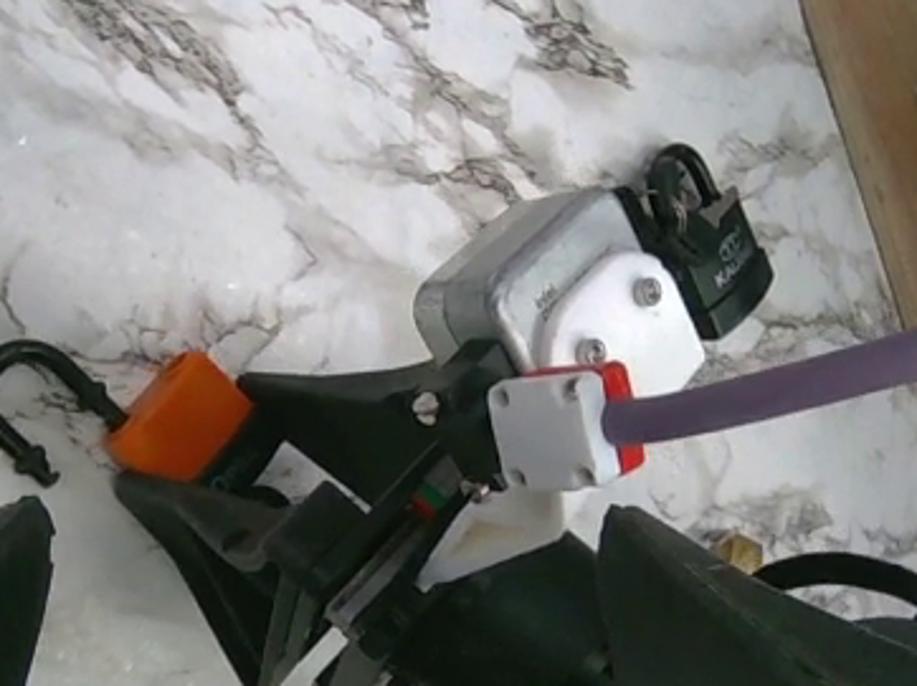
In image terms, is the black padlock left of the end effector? No
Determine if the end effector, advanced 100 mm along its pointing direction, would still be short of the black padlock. Yes
